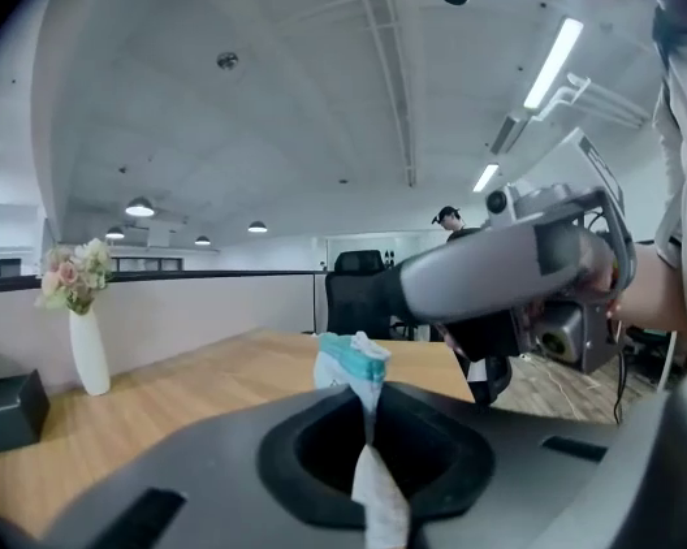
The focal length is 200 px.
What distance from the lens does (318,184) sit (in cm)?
496.9

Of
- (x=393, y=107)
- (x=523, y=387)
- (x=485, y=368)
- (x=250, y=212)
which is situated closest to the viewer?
(x=485, y=368)

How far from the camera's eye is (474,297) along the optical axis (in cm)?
6.1

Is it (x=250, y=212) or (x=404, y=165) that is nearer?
(x=404, y=165)

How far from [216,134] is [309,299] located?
12.343ft

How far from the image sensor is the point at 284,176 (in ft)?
14.864

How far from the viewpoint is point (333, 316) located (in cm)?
130.7

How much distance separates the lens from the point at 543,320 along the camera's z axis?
8.0cm

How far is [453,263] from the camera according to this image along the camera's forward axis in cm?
6.3

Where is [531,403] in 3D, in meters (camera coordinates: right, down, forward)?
(1.406, 0.980, 0.906)

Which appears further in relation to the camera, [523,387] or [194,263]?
[194,263]

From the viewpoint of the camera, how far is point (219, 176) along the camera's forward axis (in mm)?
4265

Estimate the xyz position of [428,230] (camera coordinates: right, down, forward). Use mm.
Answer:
(2127, -1128, 4605)

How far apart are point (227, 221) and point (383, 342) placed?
7042 millimetres

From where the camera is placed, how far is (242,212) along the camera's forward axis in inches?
232.77

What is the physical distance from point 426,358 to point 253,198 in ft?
20.660

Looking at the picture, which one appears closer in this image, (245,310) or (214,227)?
(245,310)

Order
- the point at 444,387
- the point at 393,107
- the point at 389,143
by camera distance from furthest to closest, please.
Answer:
the point at 389,143
the point at 393,107
the point at 444,387

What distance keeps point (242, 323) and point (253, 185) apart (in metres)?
5.198

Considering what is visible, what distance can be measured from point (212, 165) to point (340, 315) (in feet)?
15.611

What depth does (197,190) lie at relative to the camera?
4.631m

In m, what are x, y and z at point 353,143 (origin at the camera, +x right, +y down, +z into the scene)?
(0.141, -2.540, 3.435)

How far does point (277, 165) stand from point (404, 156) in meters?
2.740
